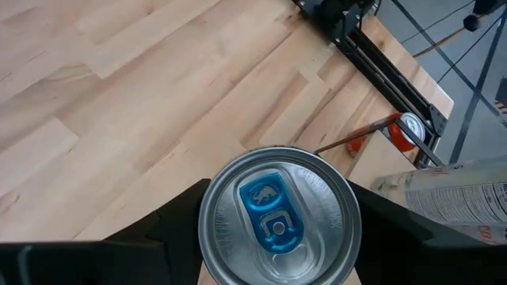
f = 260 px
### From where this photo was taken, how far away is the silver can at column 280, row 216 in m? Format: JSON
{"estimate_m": 0.078}

